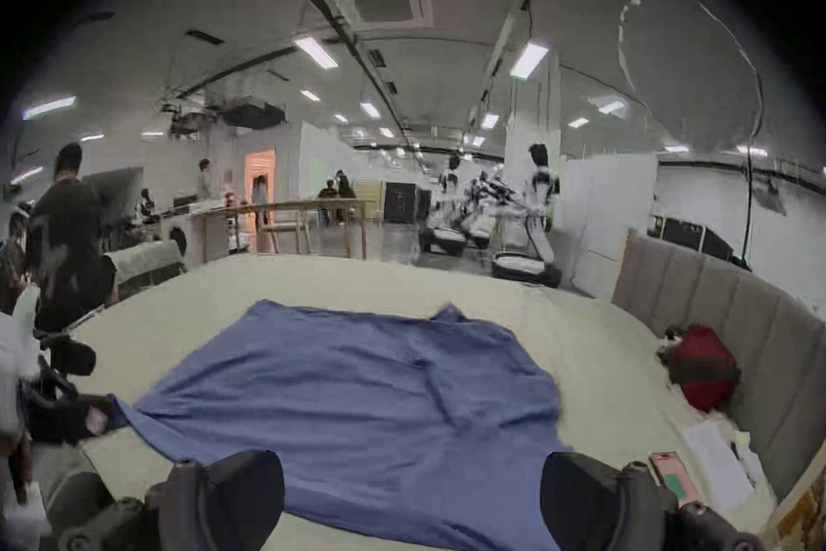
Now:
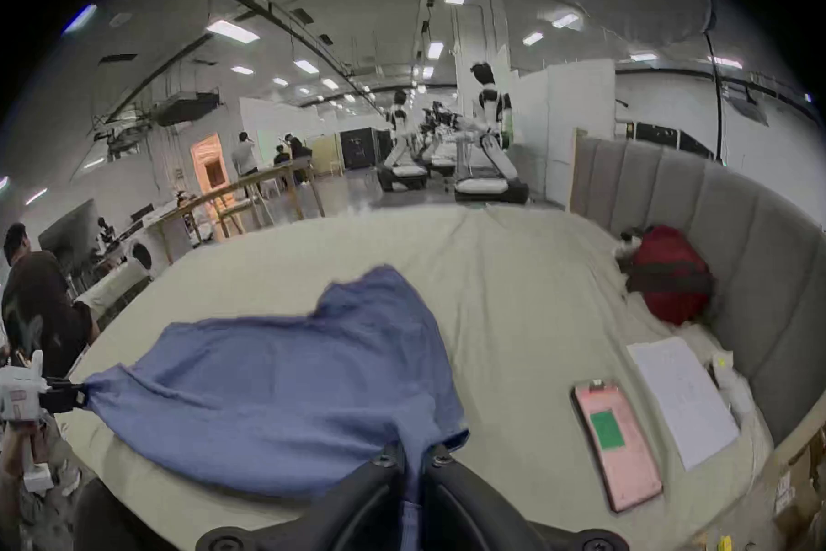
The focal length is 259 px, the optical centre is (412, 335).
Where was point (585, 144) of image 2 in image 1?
[635, 243]
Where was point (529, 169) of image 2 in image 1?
[564, 256]
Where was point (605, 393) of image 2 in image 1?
[671, 461]
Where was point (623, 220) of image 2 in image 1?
[666, 318]
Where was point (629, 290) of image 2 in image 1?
[672, 382]
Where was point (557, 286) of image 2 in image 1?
[621, 372]
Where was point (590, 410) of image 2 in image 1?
[664, 473]
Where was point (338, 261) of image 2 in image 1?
[420, 310]
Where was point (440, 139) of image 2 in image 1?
[481, 210]
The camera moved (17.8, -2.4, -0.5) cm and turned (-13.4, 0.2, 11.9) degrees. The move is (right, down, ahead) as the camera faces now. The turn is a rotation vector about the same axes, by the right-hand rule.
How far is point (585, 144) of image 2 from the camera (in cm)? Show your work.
In image 1: (635, 243)
Lens distortion: too large to triangulate
Depth ≈ 66.9 cm
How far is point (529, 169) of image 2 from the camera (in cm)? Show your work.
In image 1: (564, 256)
Lens distortion: too large to triangulate
Depth ≈ 275.6 cm
